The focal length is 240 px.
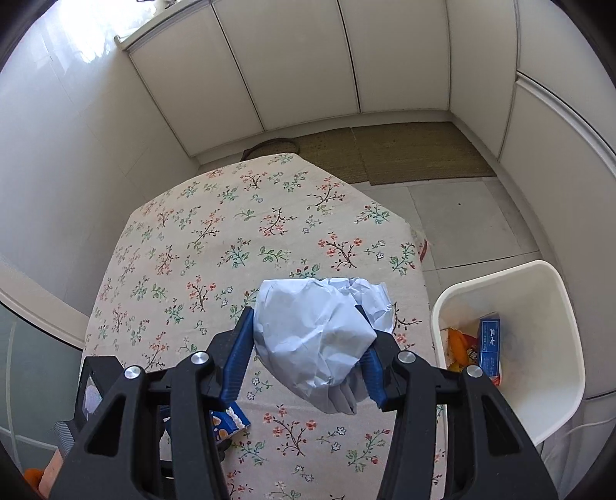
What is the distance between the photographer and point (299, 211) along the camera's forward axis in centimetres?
34.7

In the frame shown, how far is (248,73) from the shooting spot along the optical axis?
0.670 metres

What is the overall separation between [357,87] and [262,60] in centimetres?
36.9

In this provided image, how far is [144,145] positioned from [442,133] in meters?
1.201

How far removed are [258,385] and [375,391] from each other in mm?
192

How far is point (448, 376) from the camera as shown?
6.7 centimetres

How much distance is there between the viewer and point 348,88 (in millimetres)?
728

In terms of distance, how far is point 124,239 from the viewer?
0.451m

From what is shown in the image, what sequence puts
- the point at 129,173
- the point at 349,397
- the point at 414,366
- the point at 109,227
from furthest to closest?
the point at 129,173 > the point at 109,227 > the point at 349,397 > the point at 414,366

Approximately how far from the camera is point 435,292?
483 millimetres

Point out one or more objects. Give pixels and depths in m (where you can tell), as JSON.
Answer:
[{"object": "woven mat", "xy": [404, 154], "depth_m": 0.747}, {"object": "white trash bin", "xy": [536, 346]}, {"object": "biscuit box", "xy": [227, 421], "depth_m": 0.193}, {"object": "blue carton", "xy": [489, 342], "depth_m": 0.293}]

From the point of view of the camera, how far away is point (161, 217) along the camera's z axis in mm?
425

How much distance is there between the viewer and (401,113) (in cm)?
81.1

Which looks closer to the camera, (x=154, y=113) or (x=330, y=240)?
(x=330, y=240)

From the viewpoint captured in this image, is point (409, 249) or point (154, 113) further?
point (154, 113)

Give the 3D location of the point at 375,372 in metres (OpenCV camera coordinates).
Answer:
(0.026, 0.043, 0.076)

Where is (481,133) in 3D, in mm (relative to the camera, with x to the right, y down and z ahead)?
(622, -424, 574)

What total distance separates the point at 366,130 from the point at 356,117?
0.069 metres
